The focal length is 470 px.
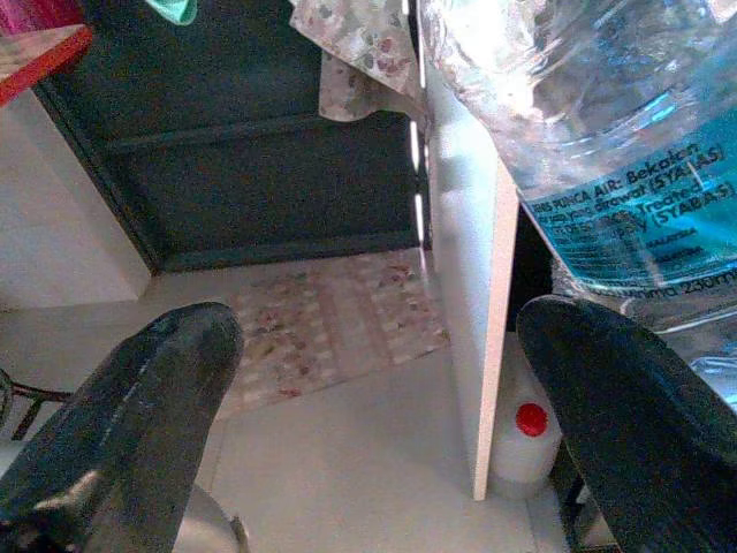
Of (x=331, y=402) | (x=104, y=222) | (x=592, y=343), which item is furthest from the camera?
(x=104, y=222)

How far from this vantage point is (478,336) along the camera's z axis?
0.523 meters

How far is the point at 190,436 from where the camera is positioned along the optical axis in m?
0.079

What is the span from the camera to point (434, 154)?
0.826 metres

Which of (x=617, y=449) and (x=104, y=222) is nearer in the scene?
(x=617, y=449)

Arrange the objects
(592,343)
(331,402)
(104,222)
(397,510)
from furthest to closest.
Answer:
(104,222), (331,402), (397,510), (592,343)

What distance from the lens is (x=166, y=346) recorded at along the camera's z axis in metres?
0.075

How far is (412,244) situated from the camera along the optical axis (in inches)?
47.70

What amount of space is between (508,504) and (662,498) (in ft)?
2.663

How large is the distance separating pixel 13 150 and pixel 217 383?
3.733ft

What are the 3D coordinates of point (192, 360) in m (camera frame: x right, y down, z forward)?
(-0.030, 0.014, 0.080)

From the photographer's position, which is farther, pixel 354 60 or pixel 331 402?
pixel 331 402

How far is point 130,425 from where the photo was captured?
2.44 inches

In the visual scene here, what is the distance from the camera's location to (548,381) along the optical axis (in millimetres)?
96

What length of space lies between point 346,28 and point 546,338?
2.680 ft

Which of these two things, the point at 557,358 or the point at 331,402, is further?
the point at 331,402

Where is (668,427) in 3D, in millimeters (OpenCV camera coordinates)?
(41, 21, 62)

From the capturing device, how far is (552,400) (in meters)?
0.096

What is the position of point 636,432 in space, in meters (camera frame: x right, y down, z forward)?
(0.040, 0.023, 0.068)

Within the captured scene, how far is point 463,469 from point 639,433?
0.827 m

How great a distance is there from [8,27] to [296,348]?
0.772m

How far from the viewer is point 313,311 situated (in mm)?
1126

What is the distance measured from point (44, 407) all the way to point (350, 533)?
0.695m
